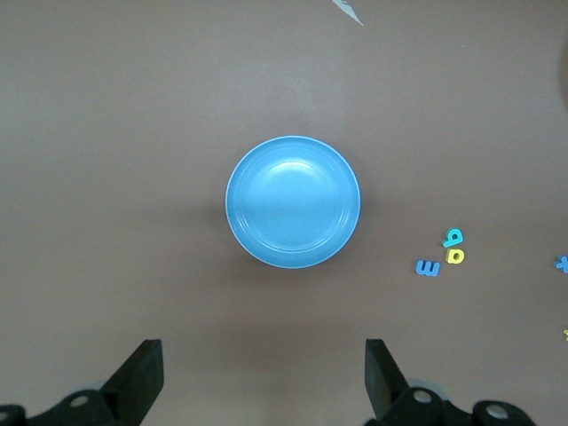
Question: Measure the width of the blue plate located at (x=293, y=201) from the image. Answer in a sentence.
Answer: Edge to edge, the blue plate located at (x=293, y=201) spans 19.8 centimetres.

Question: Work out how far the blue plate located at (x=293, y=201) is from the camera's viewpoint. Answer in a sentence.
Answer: Relative to the camera, the blue plate located at (x=293, y=201) sits at a depth of 52.2 centimetres.

